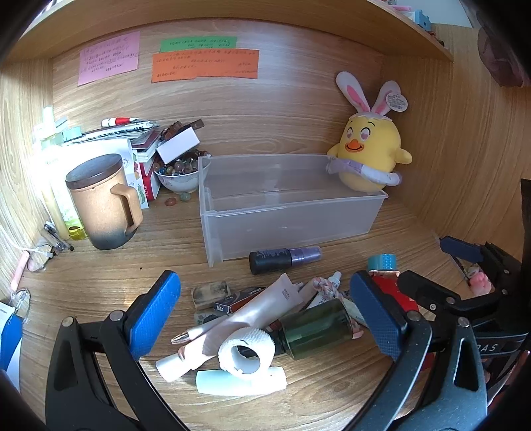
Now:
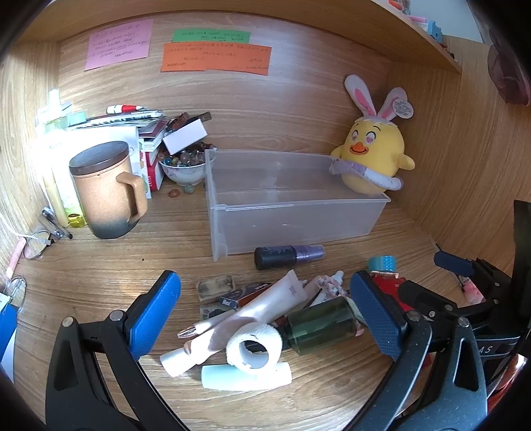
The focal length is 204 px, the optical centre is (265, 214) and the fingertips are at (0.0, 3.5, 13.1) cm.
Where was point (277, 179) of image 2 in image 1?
[273, 182]
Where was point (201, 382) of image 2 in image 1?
[197, 387]
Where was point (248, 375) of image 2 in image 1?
[241, 380]
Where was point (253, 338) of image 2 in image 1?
[243, 343]
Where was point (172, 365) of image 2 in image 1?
[167, 371]
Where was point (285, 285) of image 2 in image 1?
[278, 289]
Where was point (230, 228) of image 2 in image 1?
[225, 234]
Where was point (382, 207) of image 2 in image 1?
[379, 204]
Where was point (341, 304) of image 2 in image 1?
[337, 306]
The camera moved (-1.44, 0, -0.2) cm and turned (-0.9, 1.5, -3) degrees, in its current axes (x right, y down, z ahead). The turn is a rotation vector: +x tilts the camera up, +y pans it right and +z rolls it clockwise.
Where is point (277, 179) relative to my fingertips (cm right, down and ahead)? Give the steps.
Match in image 1: (273, 182)
Lens distortion: small
Corrected for the turn = (273, 182) rotated by (0.9, -1.5, 3) degrees = (269, 179)
Disparity in x = 269 - 277 = -8 px, too small to triangulate
Depth by eye ≈ 37.3 cm
Right of the camera = (x - centre x) * depth / focal length = (277 - 265) * 37.3 / 204 = 2.2 cm
Down from the camera = (y - centre y) * depth / focal length = (179 - 214) * 37.3 / 204 = -6.4 cm
Offset = (right, down, depth) - fingertips = (2.2, -6.4, 37.3) - (0.0, 3.5, 13.1) = (2.2, -9.9, 24.2) cm
Between the fingers? no
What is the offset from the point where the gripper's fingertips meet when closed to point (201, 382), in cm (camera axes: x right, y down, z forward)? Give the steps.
Match in image 1: (197, 387)
Lens distortion: too large to triangulate
Depth by eye ≈ 11.3 cm
Right of the camera ≈ -5.0 cm
Down from the camera ≈ 13.1 cm
Offset = (right, down, depth) - fingertips = (-5.0, 13.1, 11.3) - (0.0, 3.5, 13.1) = (-5.0, 9.6, -1.8) cm
Between the fingers? no
